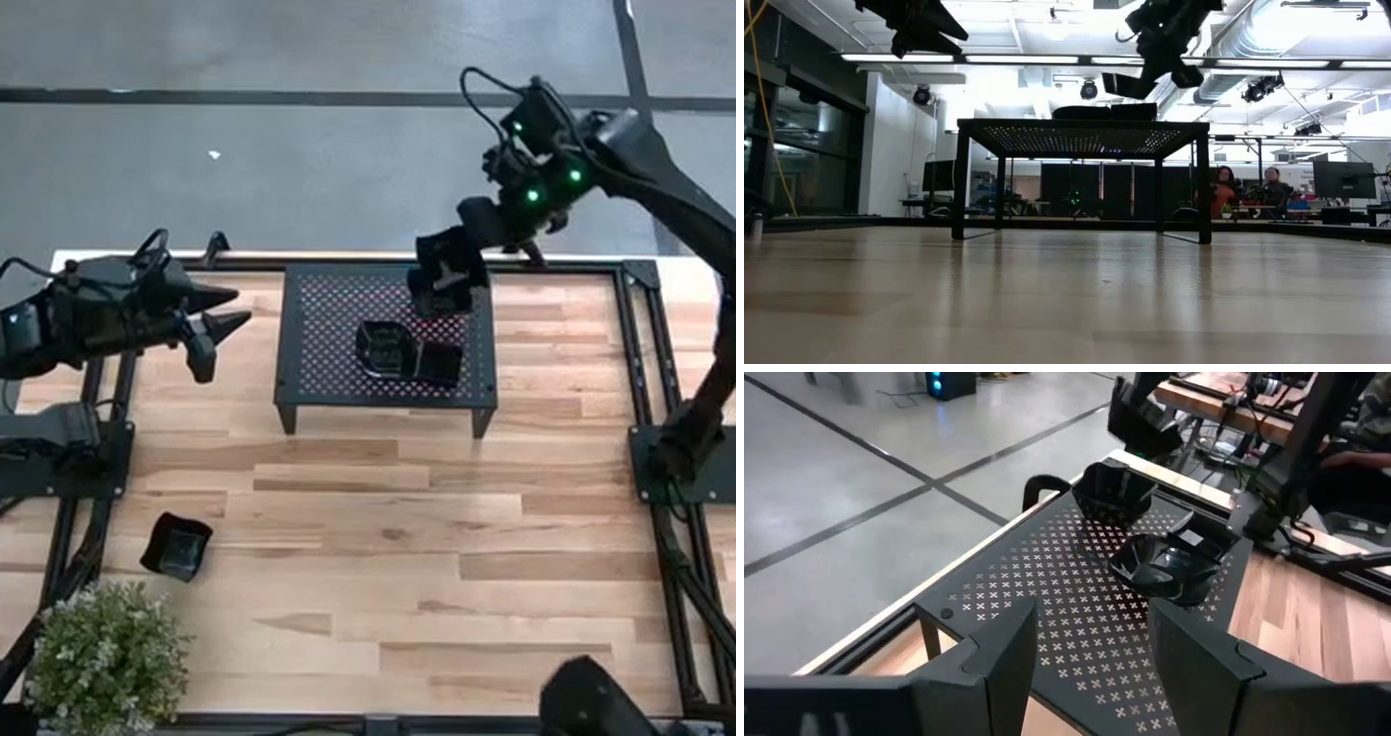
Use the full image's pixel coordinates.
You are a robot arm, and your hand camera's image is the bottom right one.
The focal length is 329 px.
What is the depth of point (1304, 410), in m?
0.52
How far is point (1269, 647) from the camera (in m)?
0.49
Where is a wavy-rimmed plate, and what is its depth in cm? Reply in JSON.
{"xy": [1113, 487], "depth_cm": 41.3}
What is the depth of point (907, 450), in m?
2.44
